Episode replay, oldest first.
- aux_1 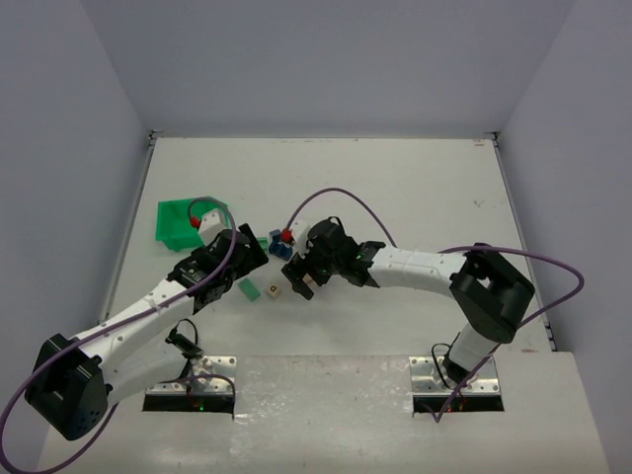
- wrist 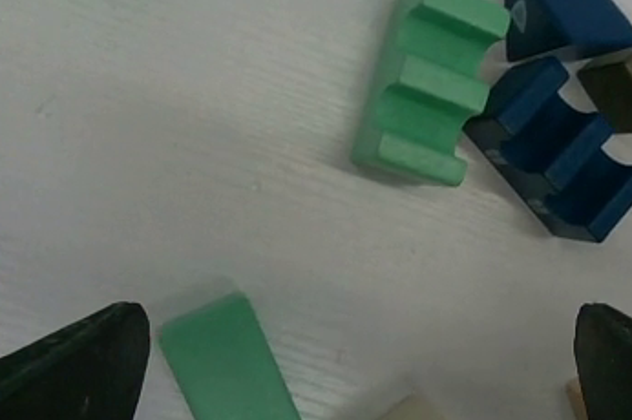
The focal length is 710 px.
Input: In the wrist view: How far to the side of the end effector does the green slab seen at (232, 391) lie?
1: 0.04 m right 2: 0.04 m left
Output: 2
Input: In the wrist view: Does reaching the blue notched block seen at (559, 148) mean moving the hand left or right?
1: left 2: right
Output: 2
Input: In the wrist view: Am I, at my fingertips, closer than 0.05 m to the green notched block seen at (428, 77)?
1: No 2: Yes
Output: 1
